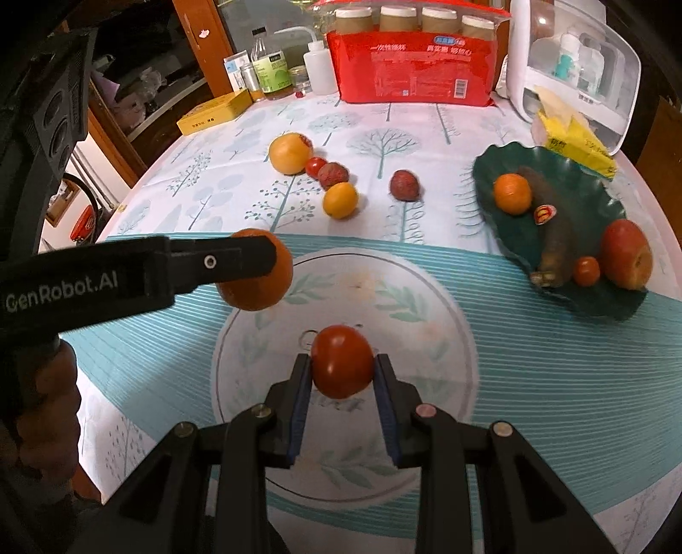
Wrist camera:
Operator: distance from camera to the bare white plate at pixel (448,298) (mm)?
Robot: about 188 millimeters
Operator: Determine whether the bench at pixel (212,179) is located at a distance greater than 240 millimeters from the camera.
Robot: yes
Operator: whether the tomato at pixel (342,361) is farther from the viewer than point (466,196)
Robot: no
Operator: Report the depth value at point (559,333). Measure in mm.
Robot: about 155 millimeters
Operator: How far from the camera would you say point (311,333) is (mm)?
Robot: about 193 millimeters
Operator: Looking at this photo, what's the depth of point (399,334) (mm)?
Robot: about 182 millimeters
